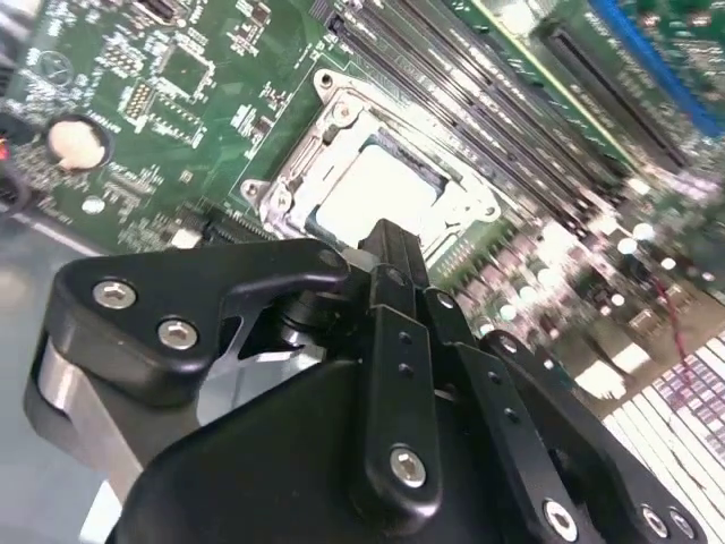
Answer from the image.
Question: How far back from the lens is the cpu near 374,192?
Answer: Roughly 196 millimetres.

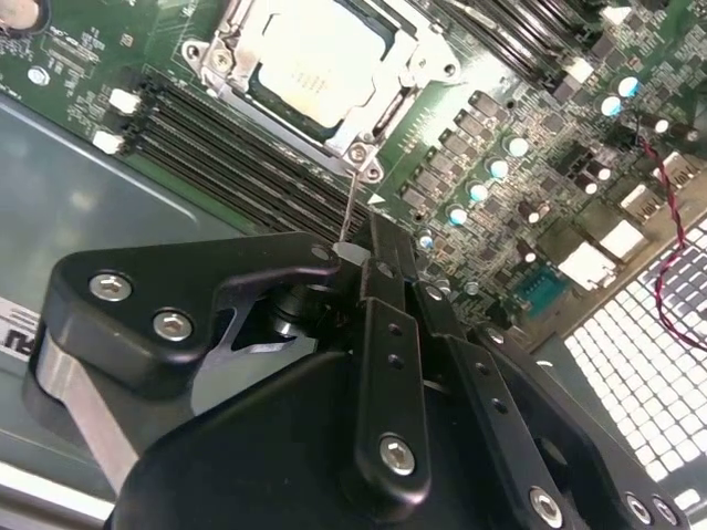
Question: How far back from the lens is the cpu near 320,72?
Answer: Roughly 183 millimetres.

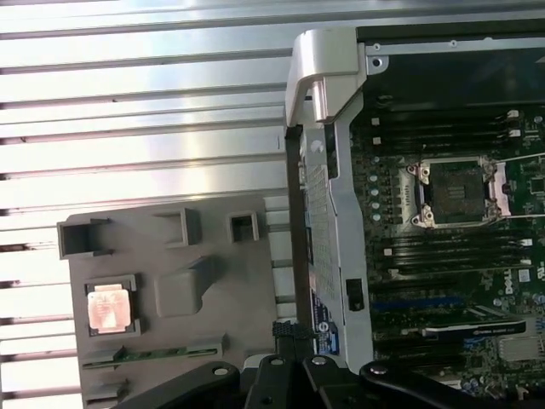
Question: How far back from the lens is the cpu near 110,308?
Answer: Roughly 347 millimetres.

